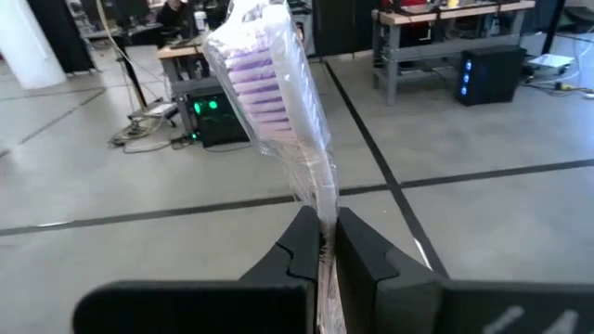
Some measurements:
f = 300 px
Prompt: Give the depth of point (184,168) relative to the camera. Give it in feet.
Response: The camera is 8.2 feet from point (184,168).

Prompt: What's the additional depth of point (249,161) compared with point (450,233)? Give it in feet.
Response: My estimate is 2.8 feet.

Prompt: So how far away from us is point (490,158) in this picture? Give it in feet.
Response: Roughly 7.1 feet.

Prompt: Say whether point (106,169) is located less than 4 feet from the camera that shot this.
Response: no

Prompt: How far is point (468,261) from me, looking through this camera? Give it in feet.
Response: Roughly 4.8 feet.

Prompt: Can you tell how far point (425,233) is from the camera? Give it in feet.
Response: 5.4 feet.

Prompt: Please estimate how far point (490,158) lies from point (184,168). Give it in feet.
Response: My estimate is 7.7 feet.

